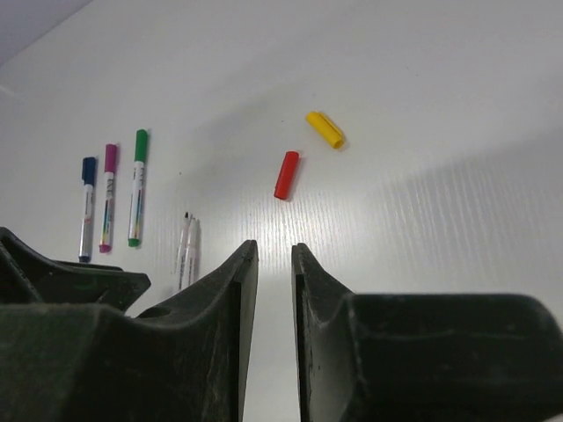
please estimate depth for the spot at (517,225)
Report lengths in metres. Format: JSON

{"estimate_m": 0.215}

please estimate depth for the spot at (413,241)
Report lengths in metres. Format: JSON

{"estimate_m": 0.241}

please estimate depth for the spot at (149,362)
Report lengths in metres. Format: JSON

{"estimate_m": 0.035}

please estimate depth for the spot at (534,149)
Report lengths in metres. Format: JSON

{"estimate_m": 0.222}

